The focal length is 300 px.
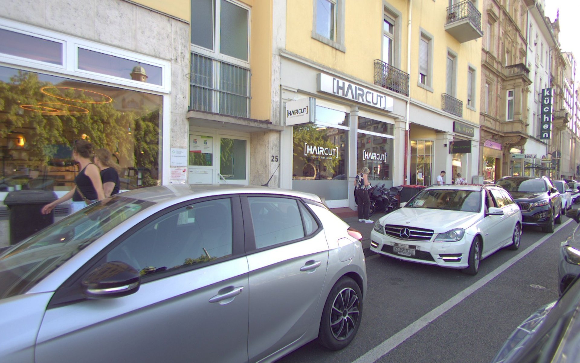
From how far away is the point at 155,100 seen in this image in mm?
7019

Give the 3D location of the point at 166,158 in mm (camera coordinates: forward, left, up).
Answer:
(6018, 2404, 384)

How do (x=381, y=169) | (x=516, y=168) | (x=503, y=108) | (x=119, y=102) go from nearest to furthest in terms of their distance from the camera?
(x=119, y=102) < (x=381, y=169) < (x=503, y=108) < (x=516, y=168)

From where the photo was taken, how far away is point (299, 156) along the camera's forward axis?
50.7 ft

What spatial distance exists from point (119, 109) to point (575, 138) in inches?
2525

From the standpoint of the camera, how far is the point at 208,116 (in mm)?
6341

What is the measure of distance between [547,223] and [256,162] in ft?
28.0

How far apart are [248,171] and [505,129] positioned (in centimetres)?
2017

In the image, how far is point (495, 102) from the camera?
19.8 metres

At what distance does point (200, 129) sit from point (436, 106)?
1108 centimetres

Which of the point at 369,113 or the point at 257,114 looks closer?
the point at 257,114

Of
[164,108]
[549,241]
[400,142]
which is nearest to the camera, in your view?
[164,108]

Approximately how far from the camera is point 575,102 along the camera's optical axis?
4759 centimetres

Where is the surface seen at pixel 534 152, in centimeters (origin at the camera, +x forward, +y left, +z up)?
(2566, -2128, 212)

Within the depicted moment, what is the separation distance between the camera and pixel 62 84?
5692 mm

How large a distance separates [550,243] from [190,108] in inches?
346

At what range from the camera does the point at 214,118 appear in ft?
21.2

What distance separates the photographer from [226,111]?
779 cm

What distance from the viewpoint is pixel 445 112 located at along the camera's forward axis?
570 inches

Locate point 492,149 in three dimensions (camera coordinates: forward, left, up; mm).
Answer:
(19498, -13432, 1777)

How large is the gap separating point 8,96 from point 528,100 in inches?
1359

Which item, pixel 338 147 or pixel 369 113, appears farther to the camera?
pixel 369 113

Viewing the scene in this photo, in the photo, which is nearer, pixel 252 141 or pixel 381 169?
pixel 252 141
